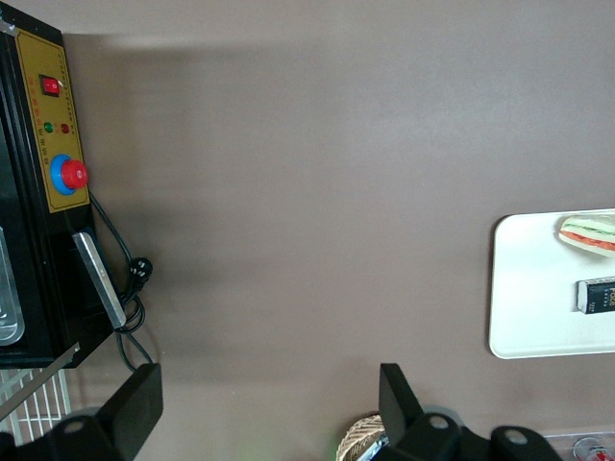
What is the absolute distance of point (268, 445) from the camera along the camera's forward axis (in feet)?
2.270

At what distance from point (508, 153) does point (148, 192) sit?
1.877 feet

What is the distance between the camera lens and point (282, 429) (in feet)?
2.252

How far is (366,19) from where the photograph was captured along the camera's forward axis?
542mm

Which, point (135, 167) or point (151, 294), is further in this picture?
point (151, 294)

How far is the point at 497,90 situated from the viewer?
0.565m

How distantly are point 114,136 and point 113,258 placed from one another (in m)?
0.195

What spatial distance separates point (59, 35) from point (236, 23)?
0.248 m

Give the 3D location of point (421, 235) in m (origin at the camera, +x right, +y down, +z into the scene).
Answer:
(0.182, 0.000, 0.611)

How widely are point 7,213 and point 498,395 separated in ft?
2.638

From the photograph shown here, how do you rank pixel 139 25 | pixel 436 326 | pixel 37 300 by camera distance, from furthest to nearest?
1. pixel 436 326
2. pixel 139 25
3. pixel 37 300

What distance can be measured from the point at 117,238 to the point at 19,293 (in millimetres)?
158

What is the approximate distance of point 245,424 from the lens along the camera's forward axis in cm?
68.2

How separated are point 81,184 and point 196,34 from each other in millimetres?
273

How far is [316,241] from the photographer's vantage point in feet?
2.004

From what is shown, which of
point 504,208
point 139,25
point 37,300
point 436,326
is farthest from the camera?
point 436,326

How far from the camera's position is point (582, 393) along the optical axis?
681mm

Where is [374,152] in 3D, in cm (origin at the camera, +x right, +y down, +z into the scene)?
(10.0, -13.0, 58.1)

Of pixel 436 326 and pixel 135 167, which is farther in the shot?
pixel 436 326

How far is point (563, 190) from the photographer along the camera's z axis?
597 mm

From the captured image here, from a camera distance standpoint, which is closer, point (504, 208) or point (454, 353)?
point (504, 208)

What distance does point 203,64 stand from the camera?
1.816 ft

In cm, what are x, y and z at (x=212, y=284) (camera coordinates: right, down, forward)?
(-16.3, 8.3, 62.5)
